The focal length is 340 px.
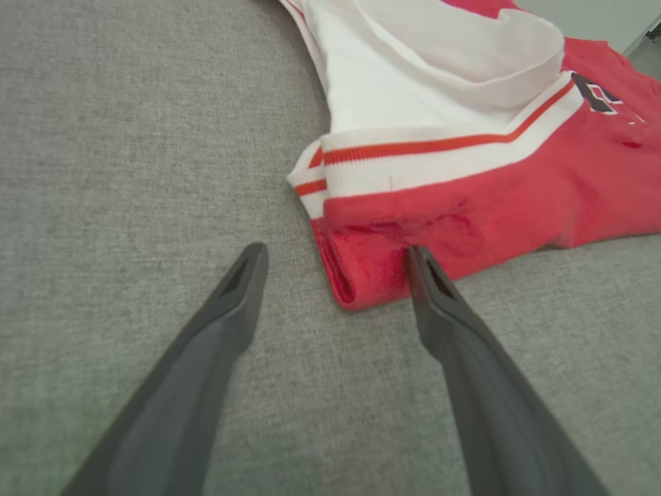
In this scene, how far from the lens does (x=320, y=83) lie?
147mm

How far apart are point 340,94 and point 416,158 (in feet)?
0.13

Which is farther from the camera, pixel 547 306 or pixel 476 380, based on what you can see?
pixel 547 306

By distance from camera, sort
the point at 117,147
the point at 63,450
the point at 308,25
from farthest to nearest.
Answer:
the point at 308,25, the point at 117,147, the point at 63,450

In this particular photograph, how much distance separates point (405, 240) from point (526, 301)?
5.2 centimetres

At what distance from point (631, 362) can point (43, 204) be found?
0.20 metres

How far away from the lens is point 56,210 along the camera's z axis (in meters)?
0.08

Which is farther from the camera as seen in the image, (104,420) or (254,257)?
(254,257)

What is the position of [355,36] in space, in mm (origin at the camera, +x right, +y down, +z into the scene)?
(11, -91, 140)

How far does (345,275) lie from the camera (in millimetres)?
97

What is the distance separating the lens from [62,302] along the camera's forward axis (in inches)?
2.98

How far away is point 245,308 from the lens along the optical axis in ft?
0.27

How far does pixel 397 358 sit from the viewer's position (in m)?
0.10

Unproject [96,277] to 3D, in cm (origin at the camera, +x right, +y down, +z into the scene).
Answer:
(-5.7, 0.7, 8.0)

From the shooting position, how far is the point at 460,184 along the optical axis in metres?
0.11

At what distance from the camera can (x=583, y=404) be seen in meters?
0.11

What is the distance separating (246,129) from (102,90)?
0.05 meters

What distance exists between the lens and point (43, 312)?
0.241 ft

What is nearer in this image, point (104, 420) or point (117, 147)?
point (104, 420)

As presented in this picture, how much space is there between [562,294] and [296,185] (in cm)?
11.0

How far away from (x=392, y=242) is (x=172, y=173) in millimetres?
71

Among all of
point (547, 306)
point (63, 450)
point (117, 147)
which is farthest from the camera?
point (547, 306)

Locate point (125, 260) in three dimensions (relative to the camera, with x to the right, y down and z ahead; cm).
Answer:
(-5.2, 0.3, 8.4)
